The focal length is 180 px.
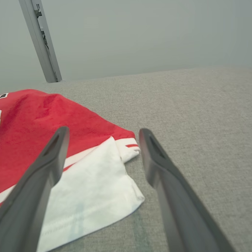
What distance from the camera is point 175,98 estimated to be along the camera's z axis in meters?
0.289

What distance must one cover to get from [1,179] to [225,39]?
730 mm

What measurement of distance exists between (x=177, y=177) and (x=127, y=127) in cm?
15.8

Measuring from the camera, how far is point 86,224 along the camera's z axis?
14.2 cm

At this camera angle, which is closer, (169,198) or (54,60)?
(169,198)

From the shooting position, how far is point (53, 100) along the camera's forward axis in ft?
0.657

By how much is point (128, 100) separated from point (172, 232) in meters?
0.237

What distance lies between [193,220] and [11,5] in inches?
27.59

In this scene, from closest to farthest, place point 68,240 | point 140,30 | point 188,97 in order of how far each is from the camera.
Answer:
point 68,240, point 188,97, point 140,30

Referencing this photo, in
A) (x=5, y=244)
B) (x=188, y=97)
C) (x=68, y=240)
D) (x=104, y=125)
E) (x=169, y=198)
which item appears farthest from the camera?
(x=188, y=97)

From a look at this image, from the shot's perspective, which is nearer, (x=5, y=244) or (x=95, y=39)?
(x=5, y=244)

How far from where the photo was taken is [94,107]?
0.904ft

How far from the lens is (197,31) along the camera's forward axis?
23.52 inches

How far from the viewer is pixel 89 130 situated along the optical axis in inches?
7.53

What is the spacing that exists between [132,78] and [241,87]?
193 millimetres

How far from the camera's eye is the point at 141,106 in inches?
10.72

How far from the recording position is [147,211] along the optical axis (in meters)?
0.154

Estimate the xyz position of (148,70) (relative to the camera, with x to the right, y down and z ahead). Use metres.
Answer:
(0.082, -0.206, 0.672)

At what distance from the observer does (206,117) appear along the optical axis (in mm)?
248

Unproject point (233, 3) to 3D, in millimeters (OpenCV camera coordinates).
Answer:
(327, -374, 556)

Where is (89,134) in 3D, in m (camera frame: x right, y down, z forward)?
(-0.040, 0.009, 0.191)

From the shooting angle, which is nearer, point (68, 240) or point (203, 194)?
point (68, 240)

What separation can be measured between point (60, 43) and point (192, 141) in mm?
564
